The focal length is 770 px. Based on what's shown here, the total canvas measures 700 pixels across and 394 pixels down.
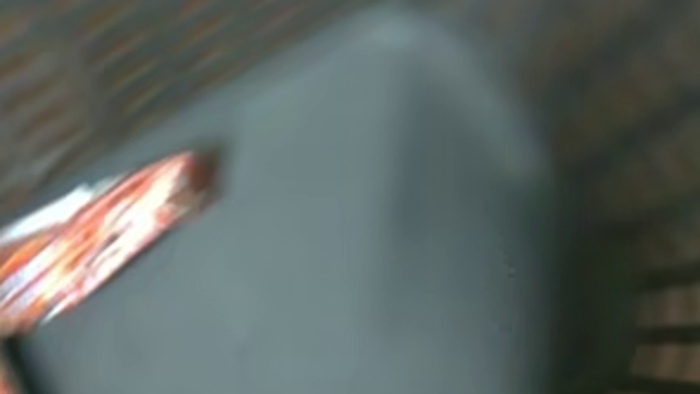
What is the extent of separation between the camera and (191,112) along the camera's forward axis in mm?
375

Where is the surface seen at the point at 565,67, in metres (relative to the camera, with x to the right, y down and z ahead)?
(0.097, -0.058, 0.347)

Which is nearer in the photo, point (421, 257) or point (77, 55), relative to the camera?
point (77, 55)

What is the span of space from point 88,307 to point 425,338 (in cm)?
15.8

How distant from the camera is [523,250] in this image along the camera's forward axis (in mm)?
385

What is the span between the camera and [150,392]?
0.350 meters

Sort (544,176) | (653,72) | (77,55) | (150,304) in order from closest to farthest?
(77,55), (653,72), (150,304), (544,176)

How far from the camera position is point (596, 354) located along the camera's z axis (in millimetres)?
375

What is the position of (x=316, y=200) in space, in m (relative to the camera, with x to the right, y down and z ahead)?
(-0.016, 0.002, 0.378)

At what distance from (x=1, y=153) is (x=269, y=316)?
0.139 metres

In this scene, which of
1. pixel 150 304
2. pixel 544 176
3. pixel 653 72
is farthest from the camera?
pixel 544 176

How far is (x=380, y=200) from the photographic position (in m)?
0.382

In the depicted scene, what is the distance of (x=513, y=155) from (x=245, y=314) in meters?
0.156

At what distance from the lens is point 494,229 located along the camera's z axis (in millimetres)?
386

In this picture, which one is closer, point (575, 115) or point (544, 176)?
point (575, 115)

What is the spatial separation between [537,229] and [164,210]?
7.17 inches

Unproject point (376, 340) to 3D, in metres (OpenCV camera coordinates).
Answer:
(0.012, 0.068, 0.367)

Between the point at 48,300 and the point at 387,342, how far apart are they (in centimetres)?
15.6

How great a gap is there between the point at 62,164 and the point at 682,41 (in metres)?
0.260

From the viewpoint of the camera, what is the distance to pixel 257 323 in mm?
362

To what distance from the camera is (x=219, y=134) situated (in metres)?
0.378

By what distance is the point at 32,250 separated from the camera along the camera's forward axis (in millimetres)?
340

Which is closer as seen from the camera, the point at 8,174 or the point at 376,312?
the point at 8,174
